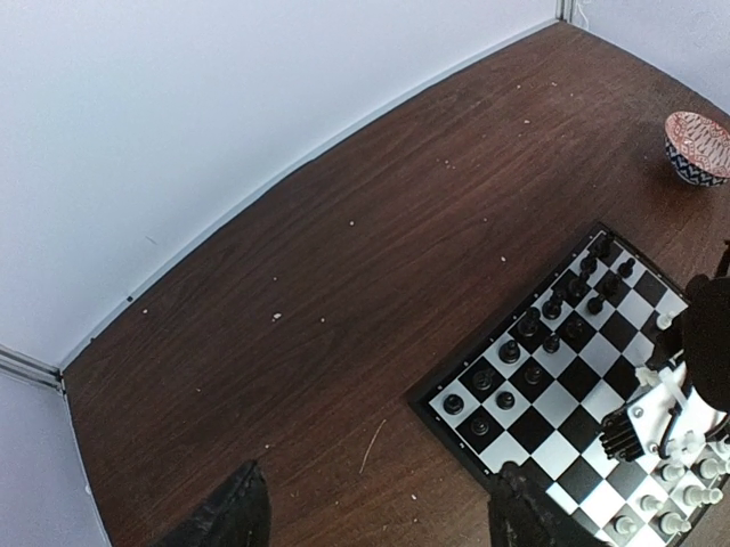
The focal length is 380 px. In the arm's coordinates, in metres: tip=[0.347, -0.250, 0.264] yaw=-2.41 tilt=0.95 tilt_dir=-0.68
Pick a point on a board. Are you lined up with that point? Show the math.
Board: at (549, 432)
Spot straight below the gripper: (439, 479)
Error right in the image ≈ 0.097 m
Error up in the image ≈ 0.032 m
Image right, in the arm's axes = (cos(yaw), sin(yaw)) = (cos(-2.41), sin(-2.41)) = (-0.744, -0.668)
Image up, in the arm's axes = (-sin(yaw), cos(yaw)) = (0.668, -0.744)
Move = error right × image right + error up × image up = 0.097 × (-0.744, -0.668) + 0.032 × (0.668, -0.744) = (-0.051, -0.089) m
New position = tip + move = (0.347, -0.250) + (-0.051, -0.089) = (0.296, -0.339) m
Distance to move = √((-0.051)² + (-0.089)²) = 0.103 m
Lined up (within 0.02 m)? 0.103 ≥ 0.02, so no
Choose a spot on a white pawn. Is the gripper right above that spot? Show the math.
White pawn: at (673, 523)
Spot straight below the gripper: (439, 479)
Error right in the image ≈ 0.207 m
Error up in the image ≈ -0.070 m
Image right, in the arm's axes = (cos(yaw), sin(yaw)) = (cos(-2.41), sin(-2.41)) = (-0.744, -0.668)
Image up, in the arm's axes = (-sin(yaw), cos(yaw)) = (0.668, -0.744)
Move = error right × image right + error up × image up = 0.207 × (-0.744, -0.668) + (-0.070) × (0.668, -0.744) = (-0.201, -0.086) m
New position = tip + move = (0.347, -0.250) + (-0.201, -0.086) = (0.146, -0.336) m
Distance to move = √((-0.201)² + (-0.086)²) = 0.219 m
Lined up (within 0.02 m)? 0.219 ≥ 0.02, so no
